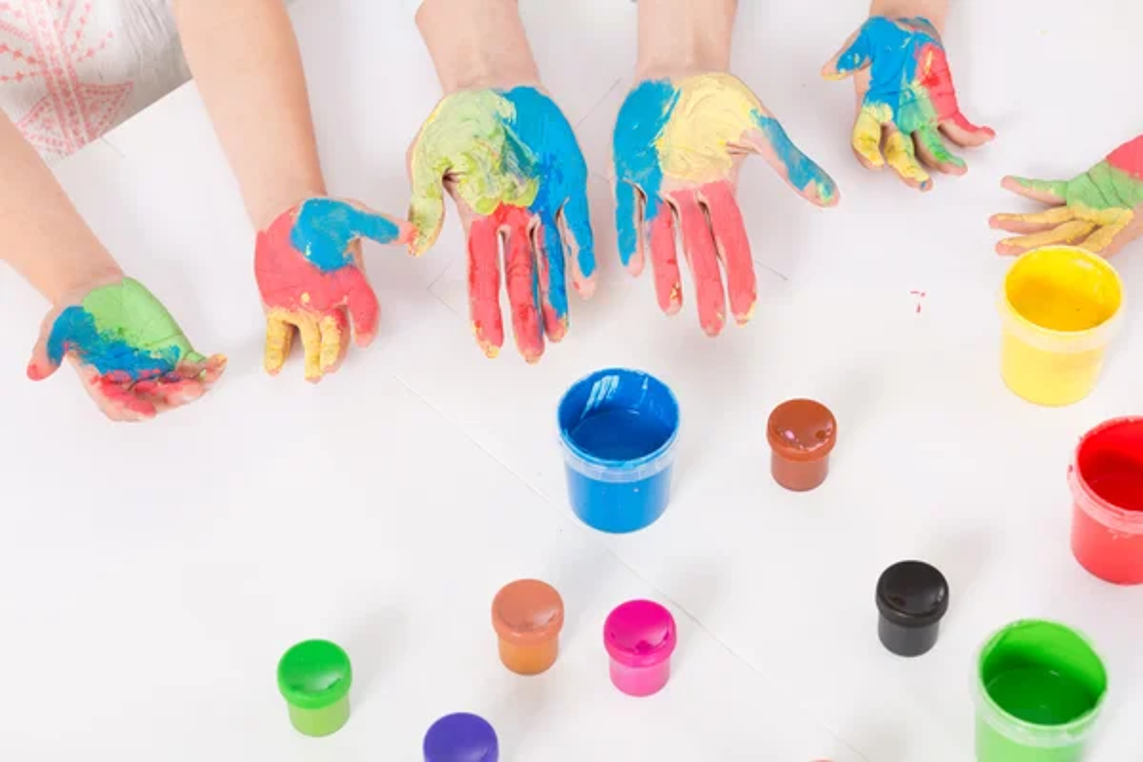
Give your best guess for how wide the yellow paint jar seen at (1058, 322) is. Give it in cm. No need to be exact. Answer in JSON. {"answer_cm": 6}
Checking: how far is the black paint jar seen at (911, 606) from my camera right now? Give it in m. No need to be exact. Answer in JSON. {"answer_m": 1.05}
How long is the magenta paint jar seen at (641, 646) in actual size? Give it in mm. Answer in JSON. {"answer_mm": 47}
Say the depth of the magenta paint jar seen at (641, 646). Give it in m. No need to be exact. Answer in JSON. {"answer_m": 1.05}
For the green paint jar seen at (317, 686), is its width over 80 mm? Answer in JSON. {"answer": false}
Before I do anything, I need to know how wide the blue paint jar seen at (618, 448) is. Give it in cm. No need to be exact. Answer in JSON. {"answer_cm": 6}
